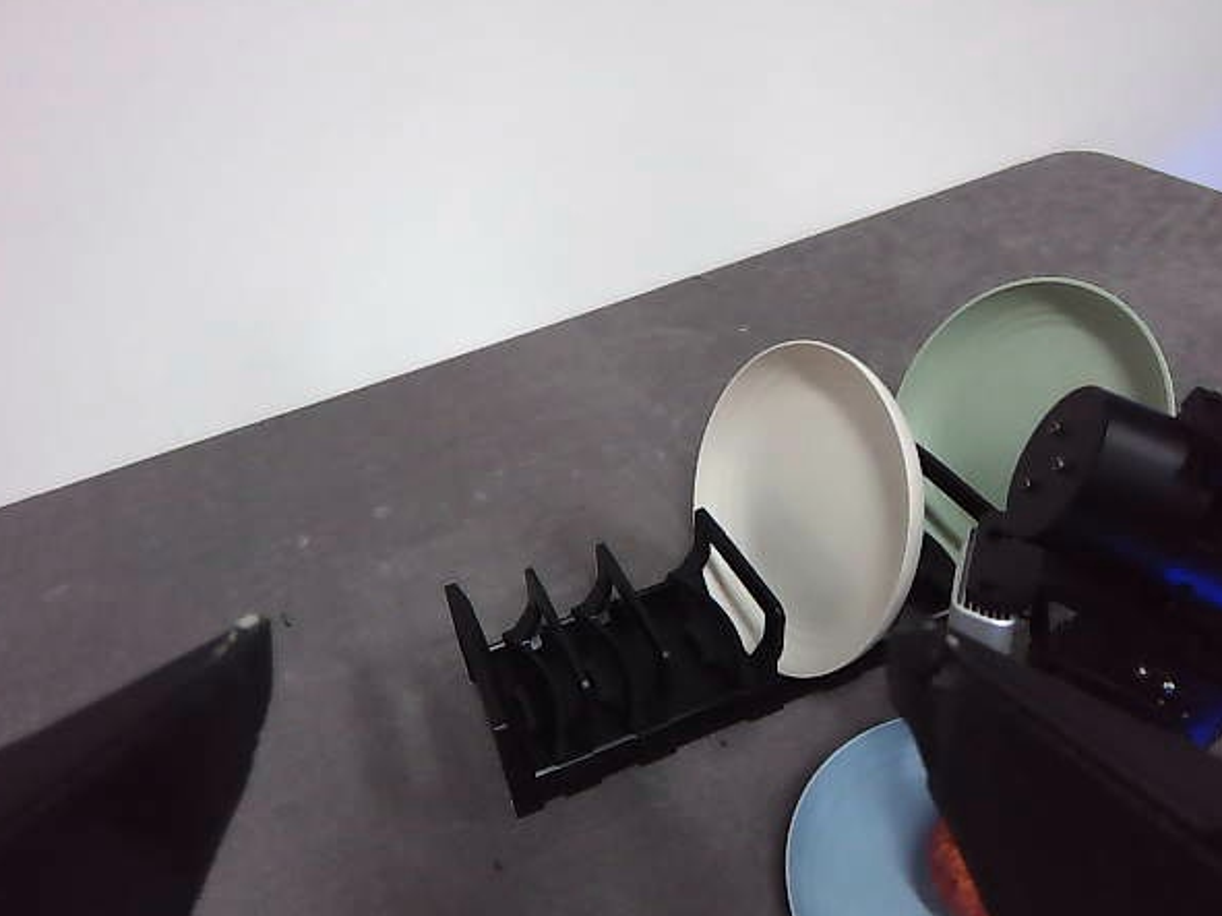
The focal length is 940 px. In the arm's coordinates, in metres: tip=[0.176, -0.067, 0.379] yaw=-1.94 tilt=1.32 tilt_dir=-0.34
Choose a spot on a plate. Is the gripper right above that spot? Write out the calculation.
Plate: at (857, 848)
Going straight down, the gripper lands: below the image
Error right in the image ≈ 0.026 m
Error up in the image ≈ -0.046 m, ignoring height (the point only appears above the landing spot because of the viewpoint)
Image right, in the arm's axes = (cos(yaw), sin(yaw)) = (cos(-1.94), sin(-1.94)) = (-0.361, -0.933)
Image up, in the arm's axes = (-sin(yaw), cos(yaw)) = (0.933, -0.361)
Move = error right × image right + error up × image up = 0.026 × (-0.361, -0.933) + (-0.046) × (0.933, -0.361) = (-0.052, -0.008) m
Goal = tip + move = (0.176, -0.067) + (-0.052, -0.008) = (0.124, -0.075) m
Length of the move = √((-0.052)² + (-0.008)²) = 0.053 m
Lined up (within 0.02 m)? 0.053 ≥ 0.02, so no
